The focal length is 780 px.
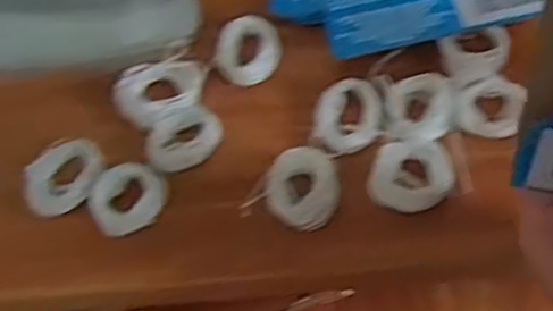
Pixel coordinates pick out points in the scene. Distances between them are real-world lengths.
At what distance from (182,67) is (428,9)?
0.115 meters

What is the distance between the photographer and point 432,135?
12.85 inches

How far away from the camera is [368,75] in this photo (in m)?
0.344

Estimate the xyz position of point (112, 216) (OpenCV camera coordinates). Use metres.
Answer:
(-0.066, 0.025, 0.340)

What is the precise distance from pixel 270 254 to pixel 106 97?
0.109 meters

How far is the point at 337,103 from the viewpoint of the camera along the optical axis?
34.6 cm

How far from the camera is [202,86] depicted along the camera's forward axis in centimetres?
36.4

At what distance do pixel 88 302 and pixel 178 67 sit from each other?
11.1 cm

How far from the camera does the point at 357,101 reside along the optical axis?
346 mm

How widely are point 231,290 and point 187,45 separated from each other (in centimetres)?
11.2

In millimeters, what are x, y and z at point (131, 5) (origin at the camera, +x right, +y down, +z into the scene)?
(-68, -72, 395)

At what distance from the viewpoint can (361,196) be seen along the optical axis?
32.3 centimetres

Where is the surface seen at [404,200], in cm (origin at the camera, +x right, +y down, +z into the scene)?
(5.1, 1.8, 31.0)

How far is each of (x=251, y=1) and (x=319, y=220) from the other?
0.400ft

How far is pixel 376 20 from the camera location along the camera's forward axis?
35.5cm

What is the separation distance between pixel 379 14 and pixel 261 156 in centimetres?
8.4

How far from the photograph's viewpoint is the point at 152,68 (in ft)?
1.235

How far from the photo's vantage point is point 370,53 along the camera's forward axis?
348mm

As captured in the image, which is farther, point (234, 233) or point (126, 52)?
point (126, 52)
